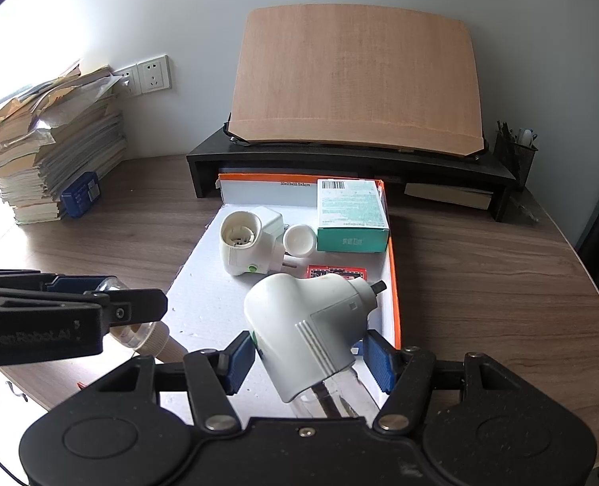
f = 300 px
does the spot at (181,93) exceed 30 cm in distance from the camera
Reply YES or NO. YES
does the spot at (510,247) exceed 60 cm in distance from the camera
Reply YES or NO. NO
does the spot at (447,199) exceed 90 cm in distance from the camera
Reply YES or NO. NO
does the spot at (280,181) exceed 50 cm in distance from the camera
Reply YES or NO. NO
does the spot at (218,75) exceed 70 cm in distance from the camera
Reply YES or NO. NO
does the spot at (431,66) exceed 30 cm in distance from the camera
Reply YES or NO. YES
